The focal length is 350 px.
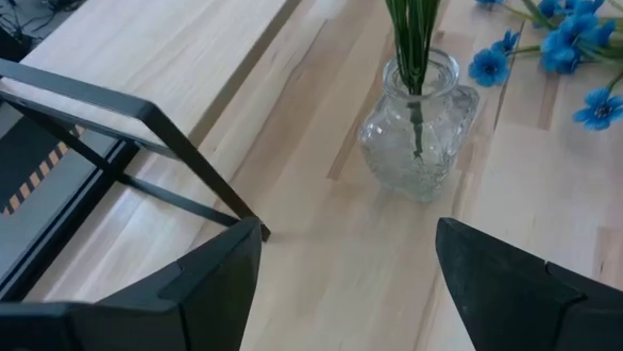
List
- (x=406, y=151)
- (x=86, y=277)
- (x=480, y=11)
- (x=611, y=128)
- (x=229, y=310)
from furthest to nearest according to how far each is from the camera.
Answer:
1. (x=480, y=11)
2. (x=86, y=277)
3. (x=611, y=128)
4. (x=406, y=151)
5. (x=229, y=310)

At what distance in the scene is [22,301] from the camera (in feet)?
1.11

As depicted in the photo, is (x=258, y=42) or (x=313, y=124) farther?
(x=313, y=124)

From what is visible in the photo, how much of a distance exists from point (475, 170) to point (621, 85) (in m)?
0.16

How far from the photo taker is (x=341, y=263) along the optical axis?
0.29 metres

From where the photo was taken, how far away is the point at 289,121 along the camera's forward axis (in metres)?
0.38

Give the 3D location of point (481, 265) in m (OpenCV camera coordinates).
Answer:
(0.040, 0.021, 0.081)

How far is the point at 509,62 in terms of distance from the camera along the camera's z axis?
0.35 metres

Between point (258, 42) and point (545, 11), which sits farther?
point (545, 11)

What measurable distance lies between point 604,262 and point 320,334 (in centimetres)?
21.4

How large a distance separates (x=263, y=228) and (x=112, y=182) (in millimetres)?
199

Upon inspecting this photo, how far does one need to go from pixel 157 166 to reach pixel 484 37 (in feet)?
1.28

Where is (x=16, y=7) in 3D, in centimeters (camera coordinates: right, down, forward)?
(-216.3, -122.8, 253.8)

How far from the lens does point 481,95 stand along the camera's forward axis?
1.102 ft

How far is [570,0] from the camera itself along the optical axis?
0.35 m

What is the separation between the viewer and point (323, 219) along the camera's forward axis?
310mm

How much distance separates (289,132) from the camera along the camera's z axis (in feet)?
1.21

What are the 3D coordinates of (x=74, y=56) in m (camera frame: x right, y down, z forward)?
(-0.181, -0.091, 0.264)

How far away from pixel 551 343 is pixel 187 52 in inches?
9.62

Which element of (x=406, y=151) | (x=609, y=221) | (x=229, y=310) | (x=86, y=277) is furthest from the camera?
(x=86, y=277)

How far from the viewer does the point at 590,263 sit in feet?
0.80

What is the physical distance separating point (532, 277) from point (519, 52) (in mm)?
362

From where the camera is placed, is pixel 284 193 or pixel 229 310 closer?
pixel 229 310
